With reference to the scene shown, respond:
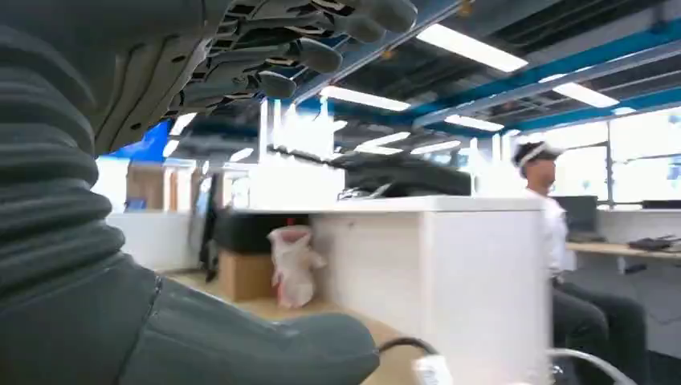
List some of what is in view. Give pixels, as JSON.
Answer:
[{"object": "white cabinet", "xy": [450, 264]}, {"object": "person", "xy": [553, 224]}]

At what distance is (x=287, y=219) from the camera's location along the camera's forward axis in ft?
3.107

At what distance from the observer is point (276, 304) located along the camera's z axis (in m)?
0.876

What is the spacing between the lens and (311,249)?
85.9cm
